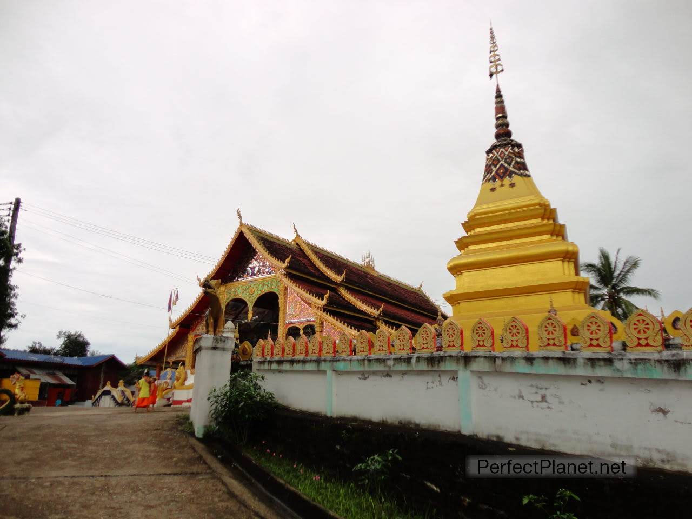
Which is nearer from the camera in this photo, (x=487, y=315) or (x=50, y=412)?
(x=487, y=315)

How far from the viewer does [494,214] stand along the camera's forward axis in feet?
22.6

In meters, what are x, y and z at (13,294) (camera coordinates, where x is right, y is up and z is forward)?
(-12.78, -1.34, 17.22)

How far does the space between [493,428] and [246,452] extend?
344 centimetres

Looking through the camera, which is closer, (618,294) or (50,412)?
(50,412)

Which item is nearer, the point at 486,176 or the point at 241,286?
the point at 486,176

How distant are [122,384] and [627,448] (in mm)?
22299

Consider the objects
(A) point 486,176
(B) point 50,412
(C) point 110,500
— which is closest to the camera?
(C) point 110,500

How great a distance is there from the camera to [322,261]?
16.0 meters

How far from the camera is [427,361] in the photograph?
14.7 ft

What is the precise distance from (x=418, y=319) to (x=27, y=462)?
13.3 meters

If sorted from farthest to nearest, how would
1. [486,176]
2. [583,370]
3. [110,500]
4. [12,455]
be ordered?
[486,176], [12,455], [110,500], [583,370]

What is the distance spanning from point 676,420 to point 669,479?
46cm

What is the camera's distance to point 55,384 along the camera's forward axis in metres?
23.7

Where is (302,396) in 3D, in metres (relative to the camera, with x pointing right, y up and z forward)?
(-0.60, -1.90, 6.23)

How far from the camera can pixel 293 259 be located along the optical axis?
46.4 feet

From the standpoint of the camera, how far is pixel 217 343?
289 inches

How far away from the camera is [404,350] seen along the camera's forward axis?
4.80m

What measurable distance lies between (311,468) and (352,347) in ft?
4.80

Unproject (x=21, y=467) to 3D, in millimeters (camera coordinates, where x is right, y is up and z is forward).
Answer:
(-3661, -2348, 5062)

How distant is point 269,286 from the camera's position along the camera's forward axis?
44.7 ft

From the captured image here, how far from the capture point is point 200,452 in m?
6.24

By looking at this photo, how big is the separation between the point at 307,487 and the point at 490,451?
198 cm
